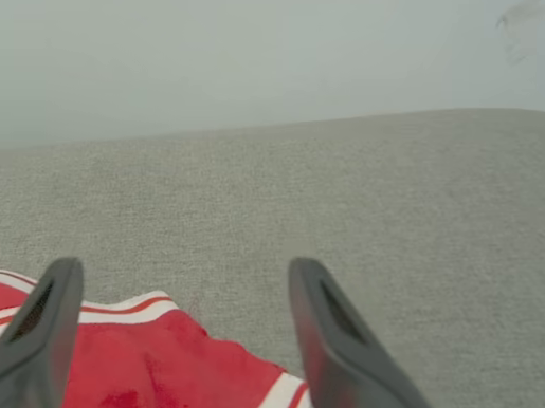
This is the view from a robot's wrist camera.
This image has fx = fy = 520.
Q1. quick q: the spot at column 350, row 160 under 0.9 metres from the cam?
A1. Yes.

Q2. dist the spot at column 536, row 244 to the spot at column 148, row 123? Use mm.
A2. 436

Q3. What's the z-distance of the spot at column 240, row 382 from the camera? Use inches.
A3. 8.0

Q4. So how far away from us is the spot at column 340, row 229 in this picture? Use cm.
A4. 31.3

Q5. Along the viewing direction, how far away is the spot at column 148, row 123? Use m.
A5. 0.612

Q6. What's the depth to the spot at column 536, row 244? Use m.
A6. 0.310

